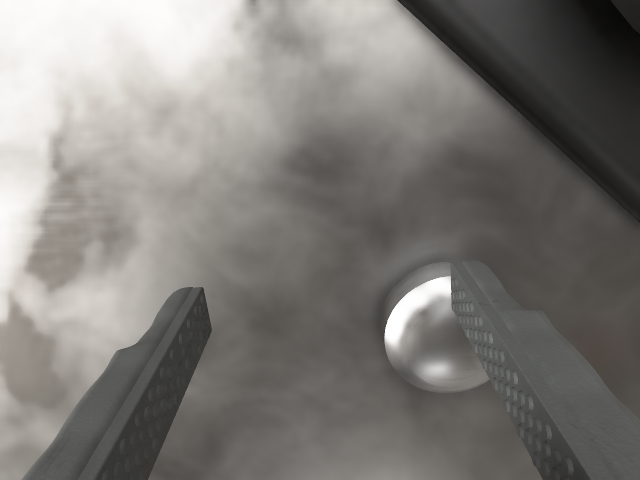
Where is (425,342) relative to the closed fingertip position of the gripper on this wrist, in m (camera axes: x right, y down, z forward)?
(0.044, 0.026, 0.053)

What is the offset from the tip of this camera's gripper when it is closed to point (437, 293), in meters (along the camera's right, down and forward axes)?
(0.048, 0.004, 0.047)

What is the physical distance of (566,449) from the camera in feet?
0.277

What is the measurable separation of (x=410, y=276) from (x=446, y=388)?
54 mm

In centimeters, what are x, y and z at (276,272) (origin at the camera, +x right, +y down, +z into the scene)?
(-2.0, 1.5, 23.6)

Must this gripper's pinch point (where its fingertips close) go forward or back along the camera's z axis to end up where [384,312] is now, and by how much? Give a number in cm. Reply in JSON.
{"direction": "forward", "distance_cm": 6.6}

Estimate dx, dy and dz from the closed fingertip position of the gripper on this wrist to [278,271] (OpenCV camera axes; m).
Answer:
(-0.022, -0.004, 0.068)

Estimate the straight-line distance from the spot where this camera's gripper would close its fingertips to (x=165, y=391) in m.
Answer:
0.063

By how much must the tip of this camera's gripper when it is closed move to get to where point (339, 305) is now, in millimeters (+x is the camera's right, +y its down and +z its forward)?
(7, 13, 74)

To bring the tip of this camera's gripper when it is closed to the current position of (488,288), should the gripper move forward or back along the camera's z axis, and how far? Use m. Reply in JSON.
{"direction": "back", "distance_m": 0.027}

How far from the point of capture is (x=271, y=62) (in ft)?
0.672

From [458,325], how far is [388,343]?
32mm

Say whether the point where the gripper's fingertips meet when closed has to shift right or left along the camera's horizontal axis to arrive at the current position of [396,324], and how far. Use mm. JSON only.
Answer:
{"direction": "right", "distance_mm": 31}

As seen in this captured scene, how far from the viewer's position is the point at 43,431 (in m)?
0.267

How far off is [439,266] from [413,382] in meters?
0.055

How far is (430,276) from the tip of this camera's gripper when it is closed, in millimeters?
70

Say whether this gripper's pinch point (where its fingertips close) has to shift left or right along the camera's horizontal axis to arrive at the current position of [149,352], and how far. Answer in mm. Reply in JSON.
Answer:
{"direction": "left", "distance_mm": 46}

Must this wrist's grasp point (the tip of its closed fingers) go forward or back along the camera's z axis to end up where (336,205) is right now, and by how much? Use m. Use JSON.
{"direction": "forward", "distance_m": 0.057}

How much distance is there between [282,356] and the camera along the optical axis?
0.822 ft

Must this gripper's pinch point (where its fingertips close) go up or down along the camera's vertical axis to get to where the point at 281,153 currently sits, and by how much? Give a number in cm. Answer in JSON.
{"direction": "up", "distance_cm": 5.7}
